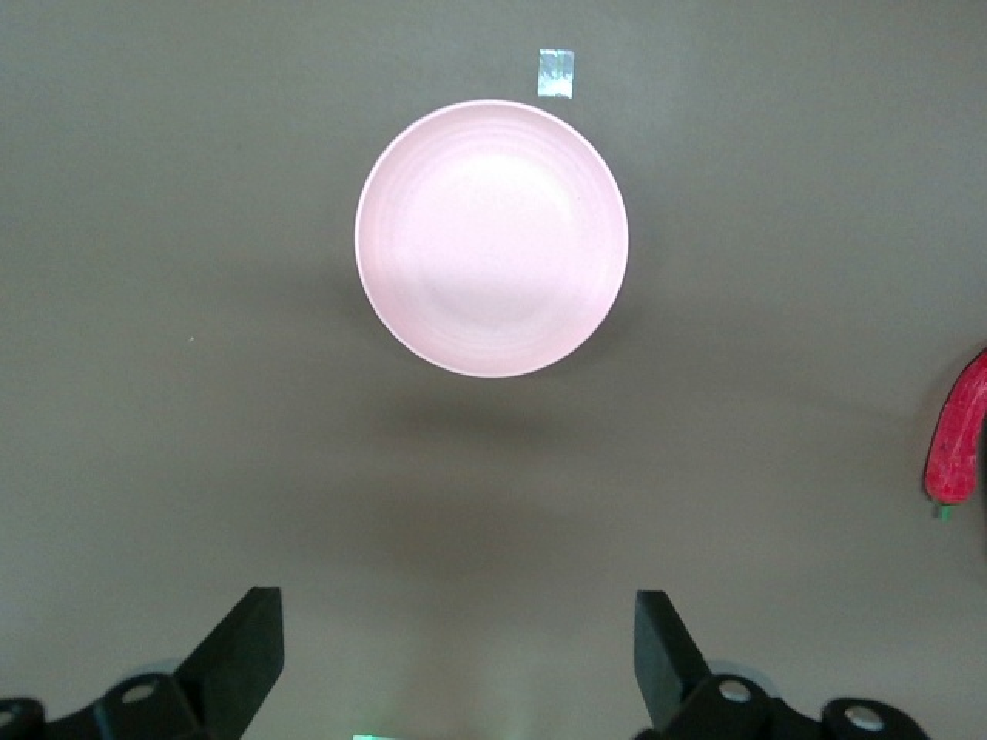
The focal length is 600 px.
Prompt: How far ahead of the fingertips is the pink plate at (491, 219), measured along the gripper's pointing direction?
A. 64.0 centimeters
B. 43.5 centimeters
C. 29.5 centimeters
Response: C. 29.5 centimeters

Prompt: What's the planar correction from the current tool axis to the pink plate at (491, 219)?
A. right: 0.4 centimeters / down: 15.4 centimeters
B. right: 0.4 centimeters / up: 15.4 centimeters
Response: B. right: 0.4 centimeters / up: 15.4 centimeters

